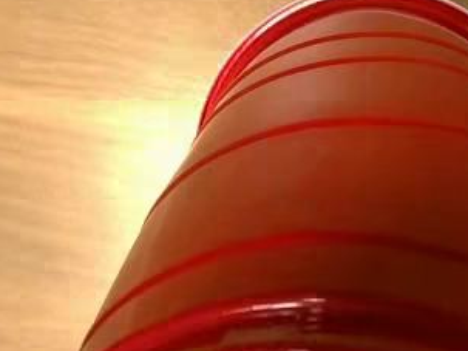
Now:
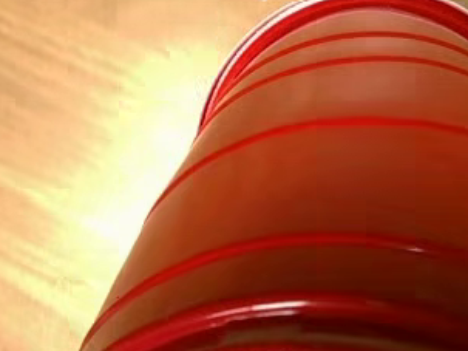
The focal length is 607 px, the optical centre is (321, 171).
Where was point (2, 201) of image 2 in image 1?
out of view
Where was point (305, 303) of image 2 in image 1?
moved
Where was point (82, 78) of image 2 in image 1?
out of view
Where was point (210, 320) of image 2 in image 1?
on the gripper
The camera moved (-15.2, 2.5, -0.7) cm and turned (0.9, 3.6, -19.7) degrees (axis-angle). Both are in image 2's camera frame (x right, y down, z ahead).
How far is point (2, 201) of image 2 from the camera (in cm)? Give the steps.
In image 1: out of view, so can't triangulate
Estimated depth ≈ 25.7 cm
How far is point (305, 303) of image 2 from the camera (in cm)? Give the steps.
In image 1: it moved, so can't triangulate
Estimated depth ≈ 5.1 cm
